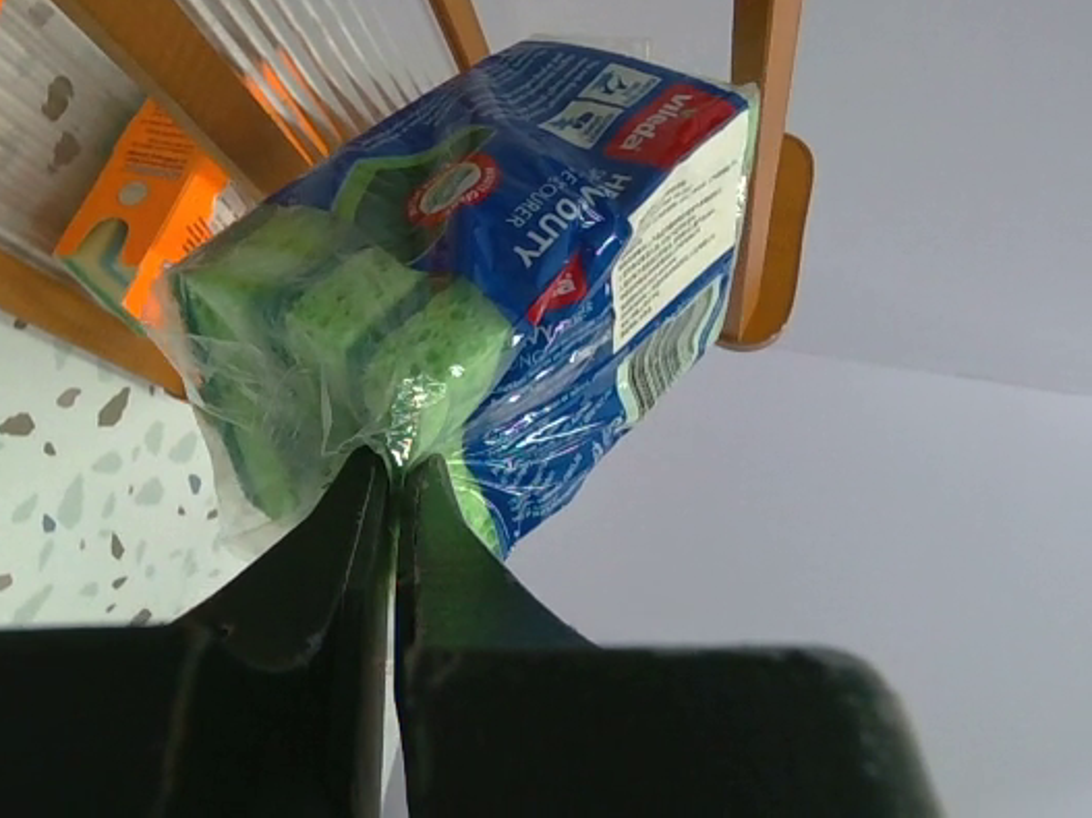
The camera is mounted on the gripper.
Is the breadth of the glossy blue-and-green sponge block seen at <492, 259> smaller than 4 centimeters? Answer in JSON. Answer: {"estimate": false}
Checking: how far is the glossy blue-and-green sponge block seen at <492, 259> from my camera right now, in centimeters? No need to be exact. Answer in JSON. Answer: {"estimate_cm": 14}
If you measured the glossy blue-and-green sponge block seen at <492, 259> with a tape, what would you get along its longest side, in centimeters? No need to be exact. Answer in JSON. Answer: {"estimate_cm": 13}
